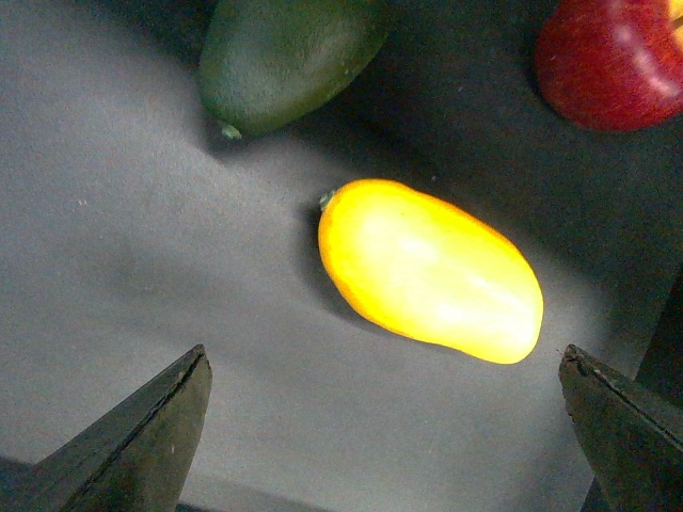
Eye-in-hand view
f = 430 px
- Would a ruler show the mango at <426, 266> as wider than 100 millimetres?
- no
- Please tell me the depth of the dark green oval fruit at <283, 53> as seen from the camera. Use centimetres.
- approximately 14.1 centimetres
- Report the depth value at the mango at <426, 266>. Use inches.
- approximately 6.7 inches
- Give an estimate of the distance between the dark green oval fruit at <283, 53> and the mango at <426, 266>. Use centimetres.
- approximately 9.3 centimetres
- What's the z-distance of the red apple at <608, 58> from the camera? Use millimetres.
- approximately 179 millimetres
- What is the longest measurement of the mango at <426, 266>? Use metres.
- approximately 0.106 metres
